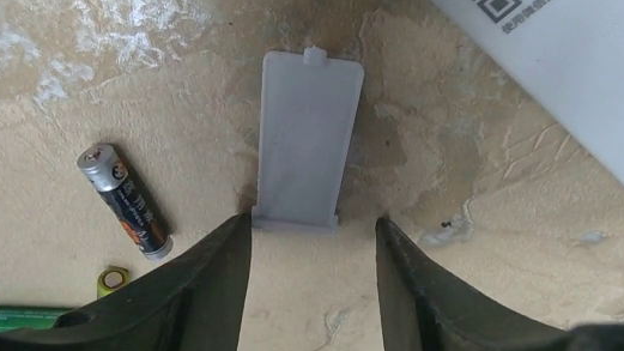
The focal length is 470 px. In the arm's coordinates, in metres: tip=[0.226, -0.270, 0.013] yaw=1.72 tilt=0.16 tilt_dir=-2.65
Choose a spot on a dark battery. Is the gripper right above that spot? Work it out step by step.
Dark battery: pixel (100, 163)
Going straight down, the gripper lands at: (312, 223)
Error right in the image ≈ -0.055 m
Error up in the image ≈ 0.031 m
Image right, in the arm's axes = (cos(yaw), sin(yaw)) = (cos(1.72), sin(1.72)) = (-0.149, 0.989)
Image up, in the arm's axes = (-sin(yaw), cos(yaw)) = (-0.989, -0.149)
Move = error right * image right + error up * image up = -0.055 * (-0.149, 0.989) + 0.031 * (-0.989, -0.149) = (-0.022, -0.059) m
New position = tip + move = (0.226, -0.270) + (-0.022, -0.059) = (0.204, -0.329) m
Length of the move = sqrt((-0.022)^2 + (-0.059)^2) = 0.063 m
Lined up (within 0.02 m)? 0.063 >= 0.02, so no
